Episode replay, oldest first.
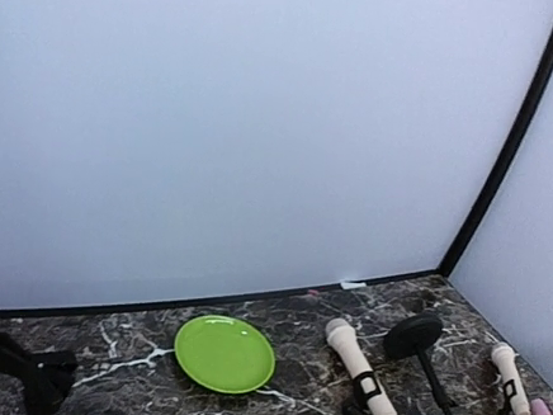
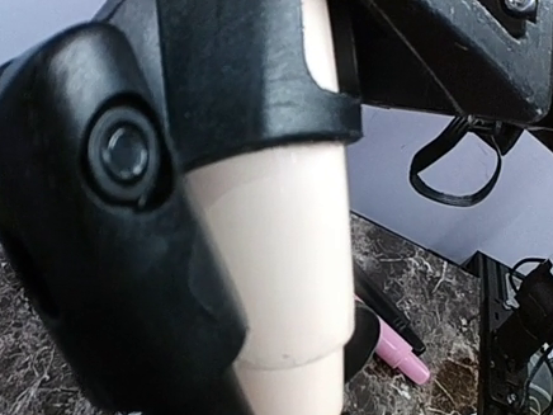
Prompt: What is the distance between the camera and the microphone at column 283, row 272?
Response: 6.6 cm

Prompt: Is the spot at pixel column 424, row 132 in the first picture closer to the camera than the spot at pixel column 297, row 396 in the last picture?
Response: no

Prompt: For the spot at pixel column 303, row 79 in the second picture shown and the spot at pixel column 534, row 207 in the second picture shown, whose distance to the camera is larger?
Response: the spot at pixel column 534, row 207 in the second picture shown

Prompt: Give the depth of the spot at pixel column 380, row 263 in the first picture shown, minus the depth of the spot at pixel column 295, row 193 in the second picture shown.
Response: 89.3 cm

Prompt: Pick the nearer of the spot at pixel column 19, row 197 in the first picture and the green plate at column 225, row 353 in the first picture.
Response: the spot at pixel column 19, row 197 in the first picture

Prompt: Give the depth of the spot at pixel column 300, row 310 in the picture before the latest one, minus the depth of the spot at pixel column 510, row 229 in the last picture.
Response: 11.0 cm

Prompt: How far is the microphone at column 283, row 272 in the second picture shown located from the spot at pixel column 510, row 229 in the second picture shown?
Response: 72.1 cm

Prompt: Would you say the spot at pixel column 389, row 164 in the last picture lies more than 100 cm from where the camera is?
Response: no

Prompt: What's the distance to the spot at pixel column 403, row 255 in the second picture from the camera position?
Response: 62.7 cm

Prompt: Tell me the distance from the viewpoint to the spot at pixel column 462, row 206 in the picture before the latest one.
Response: 100.5 cm

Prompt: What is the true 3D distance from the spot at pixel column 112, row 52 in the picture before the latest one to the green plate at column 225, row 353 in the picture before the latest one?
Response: 44.5 cm

